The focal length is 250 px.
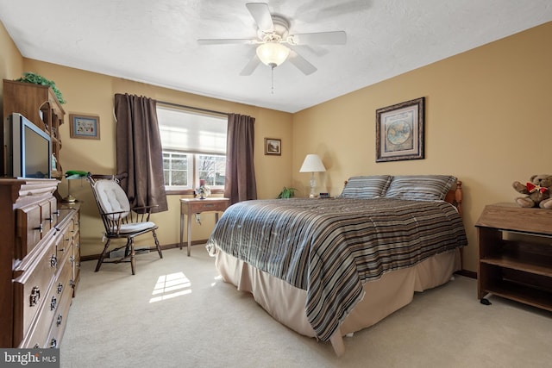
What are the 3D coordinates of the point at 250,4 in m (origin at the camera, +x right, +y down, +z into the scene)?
(-0.17, -1.19, 1.67)

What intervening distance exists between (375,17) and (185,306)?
2.90 metres

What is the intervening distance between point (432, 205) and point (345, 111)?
223 cm

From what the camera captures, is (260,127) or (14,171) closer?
(14,171)

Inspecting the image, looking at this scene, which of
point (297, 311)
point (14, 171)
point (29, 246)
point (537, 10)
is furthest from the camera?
point (537, 10)

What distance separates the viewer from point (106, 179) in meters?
3.07

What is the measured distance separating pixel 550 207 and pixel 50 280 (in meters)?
3.17

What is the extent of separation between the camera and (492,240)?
7.34 ft

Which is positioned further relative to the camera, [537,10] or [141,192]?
[141,192]

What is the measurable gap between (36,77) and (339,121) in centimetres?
373

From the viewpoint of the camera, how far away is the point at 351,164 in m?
4.01

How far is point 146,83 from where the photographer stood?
358 cm

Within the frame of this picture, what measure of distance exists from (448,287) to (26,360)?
298 centimetres

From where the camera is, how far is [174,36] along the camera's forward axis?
244 centimetres

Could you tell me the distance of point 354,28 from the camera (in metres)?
2.31

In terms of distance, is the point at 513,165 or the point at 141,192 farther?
the point at 141,192

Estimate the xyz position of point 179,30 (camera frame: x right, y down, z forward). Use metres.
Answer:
(-0.90, -1.43, 2.35)

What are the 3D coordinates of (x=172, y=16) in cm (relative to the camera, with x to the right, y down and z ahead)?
(-89, -143, 215)

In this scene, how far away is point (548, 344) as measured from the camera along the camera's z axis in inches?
61.5

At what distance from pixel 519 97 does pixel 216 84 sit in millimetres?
3494

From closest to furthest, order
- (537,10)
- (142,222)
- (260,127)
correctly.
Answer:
1. (537,10)
2. (142,222)
3. (260,127)

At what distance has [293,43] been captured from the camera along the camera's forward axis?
2.36 m

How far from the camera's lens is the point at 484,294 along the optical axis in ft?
6.96
